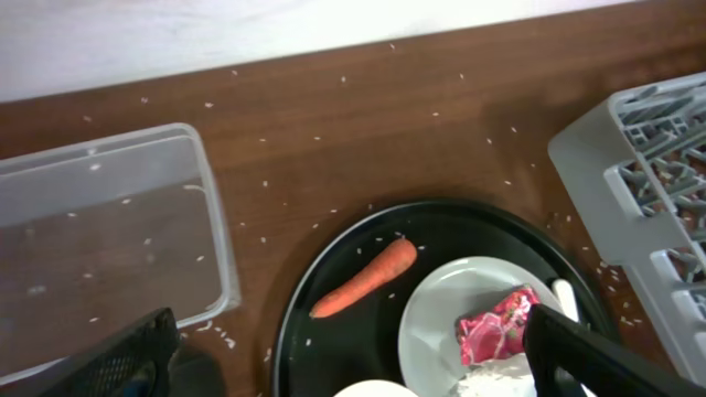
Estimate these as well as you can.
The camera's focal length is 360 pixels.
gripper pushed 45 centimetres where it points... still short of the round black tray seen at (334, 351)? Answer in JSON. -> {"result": false}
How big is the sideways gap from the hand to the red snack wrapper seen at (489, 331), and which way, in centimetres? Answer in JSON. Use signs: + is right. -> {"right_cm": 13.5}
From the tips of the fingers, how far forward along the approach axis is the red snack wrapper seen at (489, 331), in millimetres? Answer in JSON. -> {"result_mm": 190}
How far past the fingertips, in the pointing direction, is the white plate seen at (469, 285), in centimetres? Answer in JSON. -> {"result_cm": 24.4}
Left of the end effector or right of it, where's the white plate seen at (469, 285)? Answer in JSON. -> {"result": "right"}
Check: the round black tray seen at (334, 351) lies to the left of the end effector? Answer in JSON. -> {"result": true}
